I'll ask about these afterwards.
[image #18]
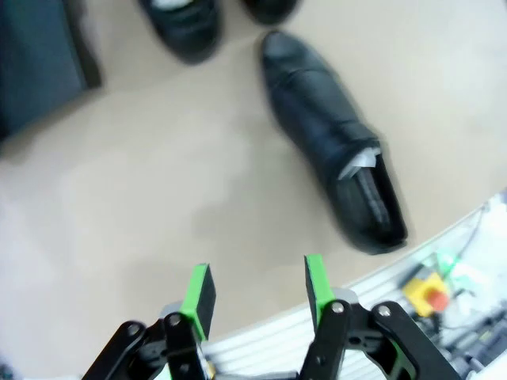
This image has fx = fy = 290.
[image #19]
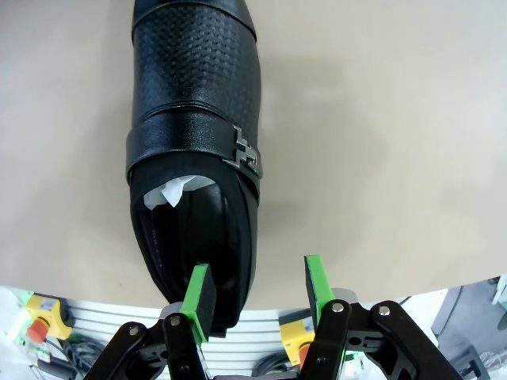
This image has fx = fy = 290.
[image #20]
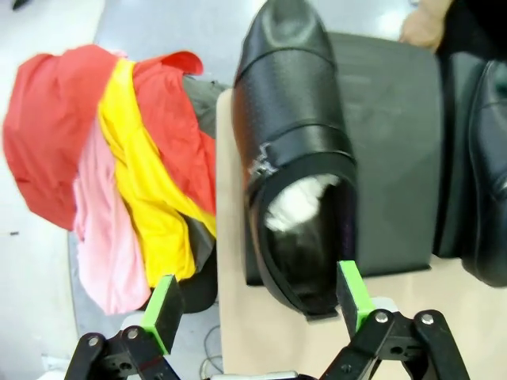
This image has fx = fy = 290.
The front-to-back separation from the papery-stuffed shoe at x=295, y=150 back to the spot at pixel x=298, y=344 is 15.8 centimeters.
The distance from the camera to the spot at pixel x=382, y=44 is 24.4 centimeters.
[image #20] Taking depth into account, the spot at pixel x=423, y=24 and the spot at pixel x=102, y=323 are 165.3 centimeters apart.
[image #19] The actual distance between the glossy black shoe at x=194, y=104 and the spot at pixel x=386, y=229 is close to 21.4 centimeters.
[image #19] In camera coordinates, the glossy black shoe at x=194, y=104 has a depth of 14.0 centimeters.
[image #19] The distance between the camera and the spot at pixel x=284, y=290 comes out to 27.7 centimeters.
